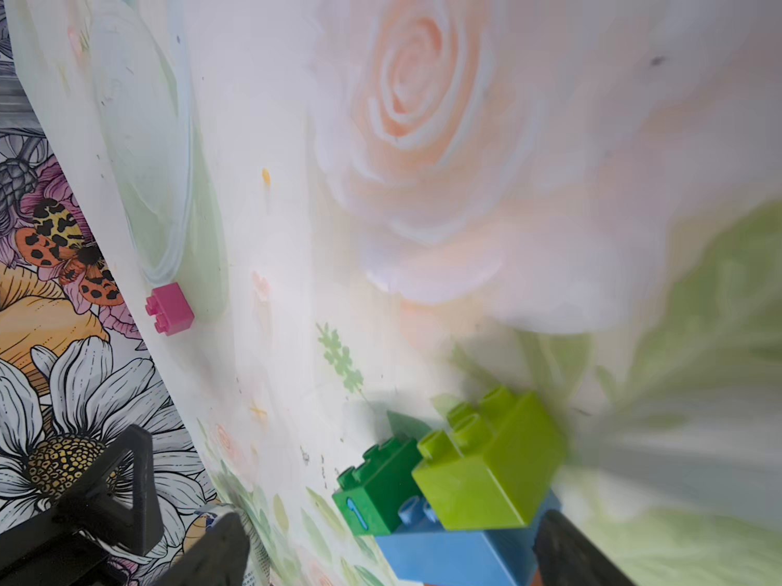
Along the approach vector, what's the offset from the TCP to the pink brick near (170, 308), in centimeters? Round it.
About 21 centimeters.
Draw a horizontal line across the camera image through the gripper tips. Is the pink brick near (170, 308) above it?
Yes.
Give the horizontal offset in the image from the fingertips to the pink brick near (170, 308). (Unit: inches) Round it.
8 inches to the left.
